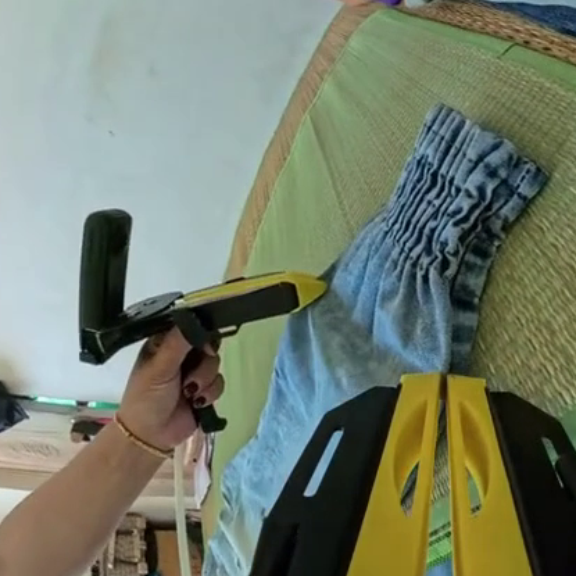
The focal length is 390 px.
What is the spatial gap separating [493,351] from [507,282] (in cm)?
3.7

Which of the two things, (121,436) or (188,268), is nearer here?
(121,436)

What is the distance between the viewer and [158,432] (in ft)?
1.074

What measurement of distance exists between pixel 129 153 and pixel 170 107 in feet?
0.523

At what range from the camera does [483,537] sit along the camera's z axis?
0.178 ft

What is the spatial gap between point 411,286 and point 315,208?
33.6 cm

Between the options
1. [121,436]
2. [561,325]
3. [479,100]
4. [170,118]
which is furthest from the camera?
[170,118]

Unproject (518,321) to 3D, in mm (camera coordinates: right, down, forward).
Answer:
(107, 12, 161)

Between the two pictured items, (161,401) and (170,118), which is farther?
(170,118)

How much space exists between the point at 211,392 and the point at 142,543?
98.25 inches

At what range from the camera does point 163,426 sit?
327 millimetres

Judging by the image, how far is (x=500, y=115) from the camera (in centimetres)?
21.2

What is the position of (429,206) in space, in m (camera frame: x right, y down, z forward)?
(0.074, -0.047, 0.206)

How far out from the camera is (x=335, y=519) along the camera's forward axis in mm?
67

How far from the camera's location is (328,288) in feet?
1.085

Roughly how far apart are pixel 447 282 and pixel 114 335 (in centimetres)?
24.6

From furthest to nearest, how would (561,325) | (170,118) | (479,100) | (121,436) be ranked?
(170,118), (121,436), (479,100), (561,325)

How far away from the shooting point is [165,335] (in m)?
0.312

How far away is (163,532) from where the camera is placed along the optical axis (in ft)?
7.512

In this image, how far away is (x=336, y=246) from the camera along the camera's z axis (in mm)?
425

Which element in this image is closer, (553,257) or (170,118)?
(553,257)

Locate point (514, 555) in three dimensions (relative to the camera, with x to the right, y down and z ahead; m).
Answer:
(0.037, 0.047, 0.049)

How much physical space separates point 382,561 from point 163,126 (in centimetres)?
110.8
